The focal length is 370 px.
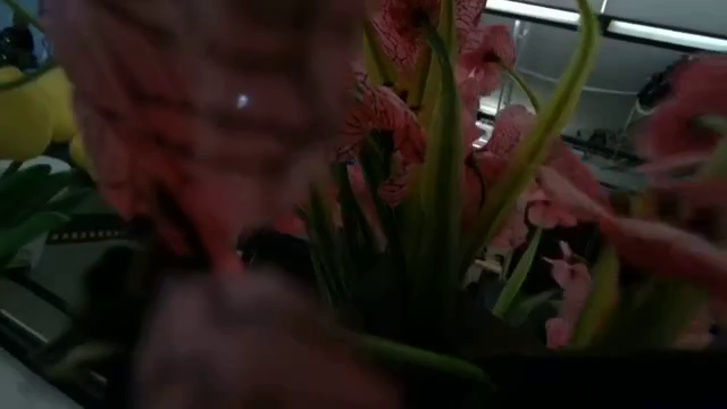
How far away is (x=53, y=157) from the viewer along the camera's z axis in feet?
0.701

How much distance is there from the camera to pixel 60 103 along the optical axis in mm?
211

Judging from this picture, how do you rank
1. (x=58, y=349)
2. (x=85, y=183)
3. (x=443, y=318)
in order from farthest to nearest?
(x=58, y=349)
(x=85, y=183)
(x=443, y=318)

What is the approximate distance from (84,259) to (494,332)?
2.949m

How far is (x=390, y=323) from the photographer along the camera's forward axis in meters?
0.068

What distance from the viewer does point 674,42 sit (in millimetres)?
2095

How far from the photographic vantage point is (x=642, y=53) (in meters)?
3.292

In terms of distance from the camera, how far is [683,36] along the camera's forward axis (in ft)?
6.805

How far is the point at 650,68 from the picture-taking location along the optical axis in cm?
346.3

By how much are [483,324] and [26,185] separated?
256 millimetres

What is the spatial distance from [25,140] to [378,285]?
8.77 inches

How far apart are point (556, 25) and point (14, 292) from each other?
325.0cm

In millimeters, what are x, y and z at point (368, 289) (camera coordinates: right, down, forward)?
(1, 18, 81)

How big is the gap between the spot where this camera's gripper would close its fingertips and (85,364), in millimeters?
486

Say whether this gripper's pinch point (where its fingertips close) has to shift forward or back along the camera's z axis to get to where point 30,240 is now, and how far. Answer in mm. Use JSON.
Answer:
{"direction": "forward", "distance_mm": 92}

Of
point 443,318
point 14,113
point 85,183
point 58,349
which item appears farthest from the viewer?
point 58,349

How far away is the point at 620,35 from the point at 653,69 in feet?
5.927

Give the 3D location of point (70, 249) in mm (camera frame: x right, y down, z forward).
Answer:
(-1935, 282, 2393)

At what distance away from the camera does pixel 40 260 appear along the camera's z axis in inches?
84.43

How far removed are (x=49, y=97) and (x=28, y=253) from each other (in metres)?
2.525

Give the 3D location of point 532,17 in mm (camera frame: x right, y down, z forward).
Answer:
(991, -1128, 2187)

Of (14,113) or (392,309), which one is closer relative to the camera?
(392,309)

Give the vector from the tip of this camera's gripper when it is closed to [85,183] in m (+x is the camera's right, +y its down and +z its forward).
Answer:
(-0.184, -0.033, 0.116)

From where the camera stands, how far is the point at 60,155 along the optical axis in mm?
215

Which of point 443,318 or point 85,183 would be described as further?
point 85,183

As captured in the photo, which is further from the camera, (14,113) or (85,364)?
(85,364)

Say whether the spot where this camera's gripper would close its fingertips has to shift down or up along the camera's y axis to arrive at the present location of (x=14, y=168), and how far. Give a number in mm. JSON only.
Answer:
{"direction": "up", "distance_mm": 40}
